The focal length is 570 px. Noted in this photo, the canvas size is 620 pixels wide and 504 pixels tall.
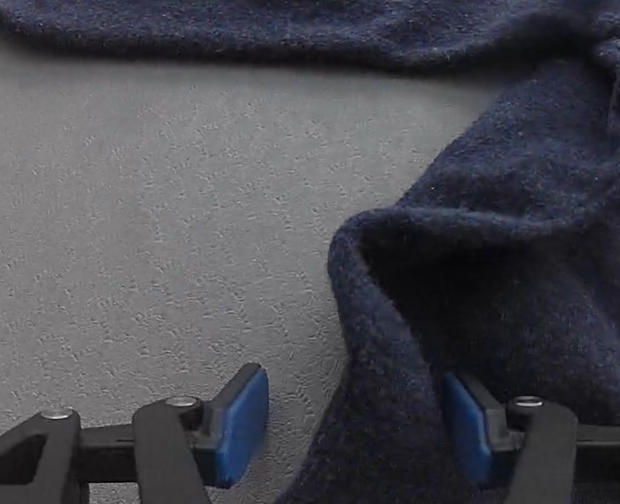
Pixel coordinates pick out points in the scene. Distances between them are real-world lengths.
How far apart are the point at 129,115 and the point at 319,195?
0.271 ft

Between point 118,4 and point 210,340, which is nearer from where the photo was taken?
point 210,340

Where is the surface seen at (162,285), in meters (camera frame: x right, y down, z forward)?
(-0.046, 0.011, 0.173)

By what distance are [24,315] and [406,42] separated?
0.182 m

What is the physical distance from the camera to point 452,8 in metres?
0.237

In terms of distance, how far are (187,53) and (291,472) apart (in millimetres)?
170

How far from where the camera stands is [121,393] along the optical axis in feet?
0.507

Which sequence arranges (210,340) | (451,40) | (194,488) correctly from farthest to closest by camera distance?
(451,40) → (210,340) → (194,488)

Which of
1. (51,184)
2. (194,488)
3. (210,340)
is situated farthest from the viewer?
(51,184)

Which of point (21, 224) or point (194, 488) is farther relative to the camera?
point (21, 224)

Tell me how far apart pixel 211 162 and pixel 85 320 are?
2.82 inches

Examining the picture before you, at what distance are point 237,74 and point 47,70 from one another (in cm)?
8.6

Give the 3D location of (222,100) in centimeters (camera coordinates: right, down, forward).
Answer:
(-3.5, -5.9, 21.5)

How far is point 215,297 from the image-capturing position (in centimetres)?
17.3

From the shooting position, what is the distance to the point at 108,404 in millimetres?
152

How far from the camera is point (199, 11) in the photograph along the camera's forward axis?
235mm

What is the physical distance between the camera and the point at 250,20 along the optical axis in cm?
23.3

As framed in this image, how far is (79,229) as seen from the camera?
0.596 feet

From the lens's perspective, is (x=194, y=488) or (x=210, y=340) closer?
(x=194, y=488)

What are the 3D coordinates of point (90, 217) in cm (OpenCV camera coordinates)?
(-7.5, -1.1, 18.5)

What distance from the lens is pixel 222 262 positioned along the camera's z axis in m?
0.179

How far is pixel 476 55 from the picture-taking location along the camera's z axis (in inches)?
8.88

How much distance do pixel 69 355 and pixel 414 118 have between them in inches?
5.95
